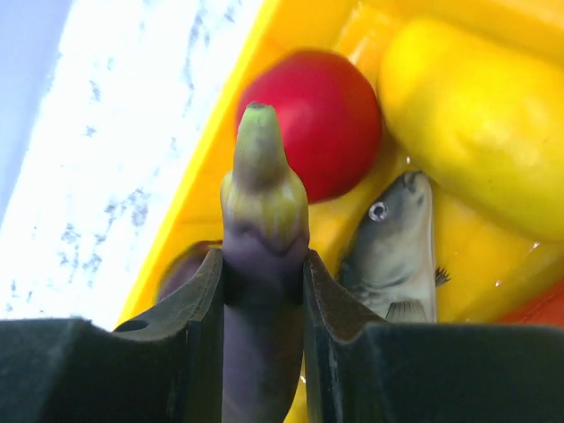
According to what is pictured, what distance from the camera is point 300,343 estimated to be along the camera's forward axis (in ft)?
0.49

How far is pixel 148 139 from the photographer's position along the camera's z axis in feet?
1.10

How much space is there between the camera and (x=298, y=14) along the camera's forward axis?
0.19 meters

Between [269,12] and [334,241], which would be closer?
[269,12]

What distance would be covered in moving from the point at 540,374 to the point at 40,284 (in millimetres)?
580

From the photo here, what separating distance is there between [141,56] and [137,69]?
13 millimetres

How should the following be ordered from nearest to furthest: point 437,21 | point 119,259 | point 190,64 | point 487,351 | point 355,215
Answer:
point 487,351 → point 437,21 → point 355,215 → point 190,64 → point 119,259

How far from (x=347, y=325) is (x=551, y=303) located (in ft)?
0.42

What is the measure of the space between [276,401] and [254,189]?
10.7cm

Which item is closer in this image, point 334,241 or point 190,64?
point 334,241

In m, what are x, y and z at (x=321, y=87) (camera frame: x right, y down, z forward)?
(0.018, -0.056, 0.158)

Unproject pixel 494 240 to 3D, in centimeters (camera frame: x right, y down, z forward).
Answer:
(11.0, 1.5, 17.9)

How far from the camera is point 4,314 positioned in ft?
1.82

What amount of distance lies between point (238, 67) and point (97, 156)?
0.869ft

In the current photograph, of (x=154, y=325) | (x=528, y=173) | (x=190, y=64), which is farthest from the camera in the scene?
(x=190, y=64)

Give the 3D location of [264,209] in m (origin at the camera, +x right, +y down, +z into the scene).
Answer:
(-0.005, -0.001, 0.107)

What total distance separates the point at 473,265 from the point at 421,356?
0.584ft

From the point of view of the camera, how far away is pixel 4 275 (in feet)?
1.81

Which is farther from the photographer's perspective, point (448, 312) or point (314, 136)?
point (448, 312)

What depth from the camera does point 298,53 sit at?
6.77 inches

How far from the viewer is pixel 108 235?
0.38 m

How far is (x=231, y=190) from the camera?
10.9 cm

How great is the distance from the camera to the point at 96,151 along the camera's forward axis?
38.7 centimetres
